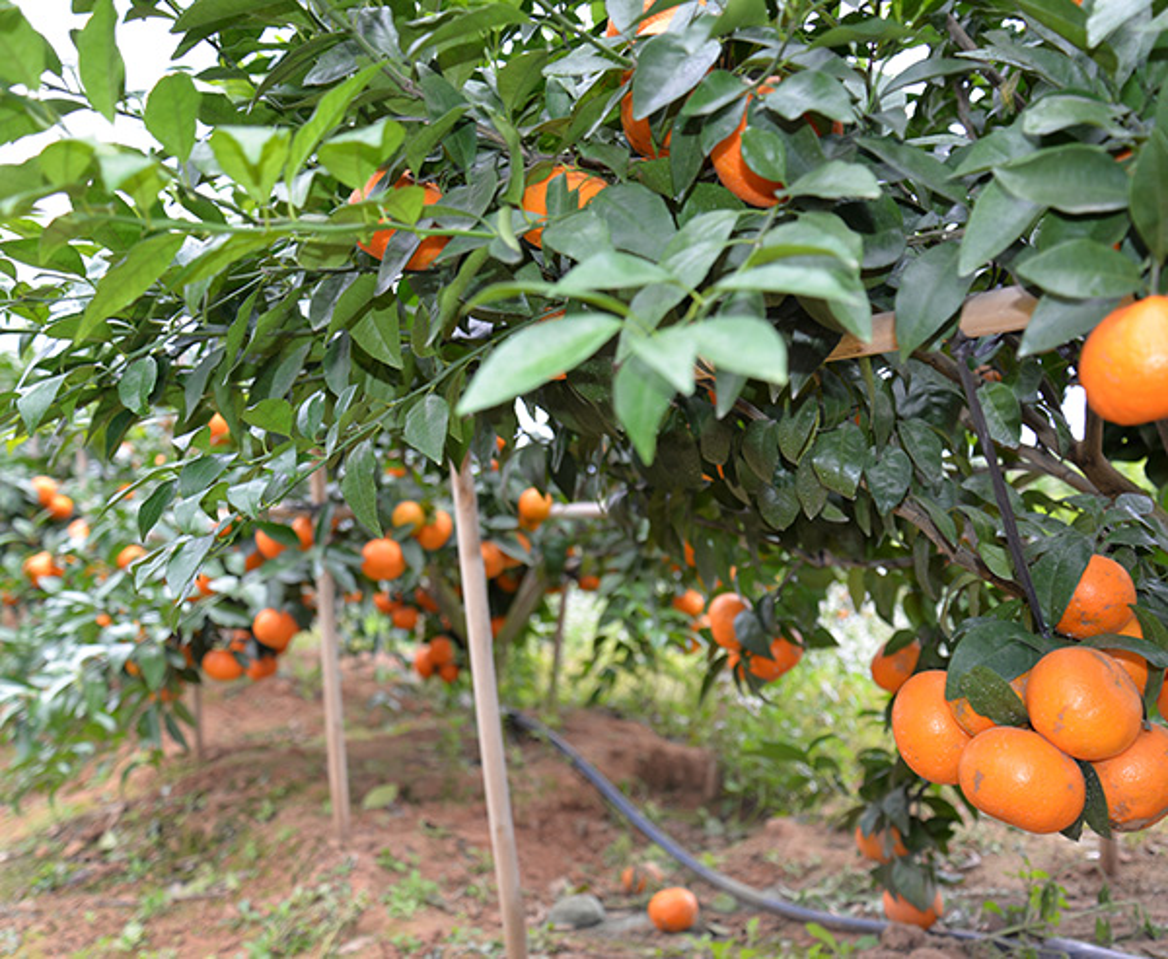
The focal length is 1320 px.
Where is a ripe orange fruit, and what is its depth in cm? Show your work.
Location: (738, 166)
Opposite edges: (746, 98), (752, 205)
Apparent size = sqrt((752 - 746)^2 + (205 - 98)^2) = 107 px
Physical size ≈ 6.1 cm
Distance from the camera = focal length * physical size / apparent size = 1320 * 6.1 / 107 = 75.3 cm
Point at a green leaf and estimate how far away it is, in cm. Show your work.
Location: (536, 358)
Opposite edges: (458, 405), (612, 316)
Apparent size = sqrt((612 - 458)^2 + (405 - 316)^2) = 178 px
Physical size ≈ 7.1 cm
Distance from the camera = focal length * physical size / apparent size = 1320 * 7.1 / 178 = 52.7 cm
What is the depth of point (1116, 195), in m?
0.638
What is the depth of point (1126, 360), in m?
0.630
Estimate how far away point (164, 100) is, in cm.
68.5
